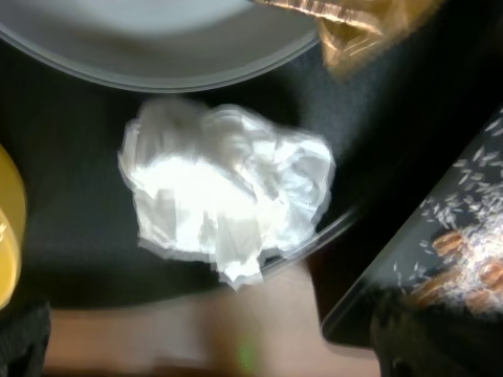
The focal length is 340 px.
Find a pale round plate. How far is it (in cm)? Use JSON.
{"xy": [166, 46], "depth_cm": 14.4}
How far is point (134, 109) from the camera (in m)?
0.16
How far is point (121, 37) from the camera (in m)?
0.14
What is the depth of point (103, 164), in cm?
18.0
